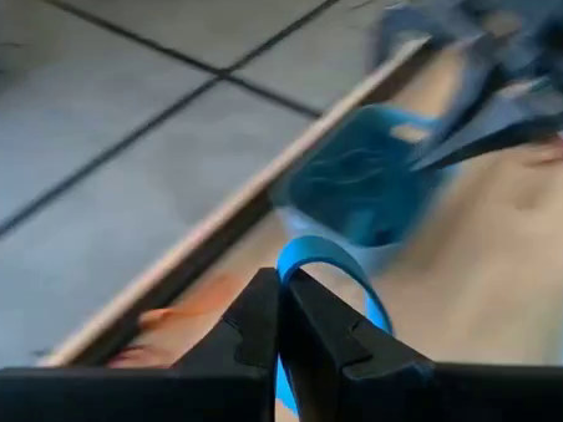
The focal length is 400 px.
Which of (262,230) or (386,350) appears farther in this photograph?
(262,230)

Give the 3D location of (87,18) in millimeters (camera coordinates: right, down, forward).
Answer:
(-1362, -1359, 2730)

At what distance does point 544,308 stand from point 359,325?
30.2 centimetres

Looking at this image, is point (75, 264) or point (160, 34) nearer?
point (75, 264)

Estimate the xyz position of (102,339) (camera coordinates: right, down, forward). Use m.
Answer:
(-0.137, 0.099, 0.296)

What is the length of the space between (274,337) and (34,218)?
181.4 cm

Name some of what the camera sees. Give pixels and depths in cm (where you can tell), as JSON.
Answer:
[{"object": "blue rubber band", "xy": [341, 263]}, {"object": "grey-blue basket", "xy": [361, 182], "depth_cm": 36.6}]

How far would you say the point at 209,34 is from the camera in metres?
2.41

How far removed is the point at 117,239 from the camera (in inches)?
57.84

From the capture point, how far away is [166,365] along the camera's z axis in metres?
0.30

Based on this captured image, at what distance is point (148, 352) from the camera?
30.3 cm

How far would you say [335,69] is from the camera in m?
2.06

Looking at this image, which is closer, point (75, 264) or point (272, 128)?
point (75, 264)

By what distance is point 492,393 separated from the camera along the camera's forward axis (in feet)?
0.12

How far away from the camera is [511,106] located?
244 millimetres

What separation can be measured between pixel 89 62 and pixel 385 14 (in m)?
2.28

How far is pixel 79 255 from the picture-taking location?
56.52 inches

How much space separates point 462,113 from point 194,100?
1872 mm
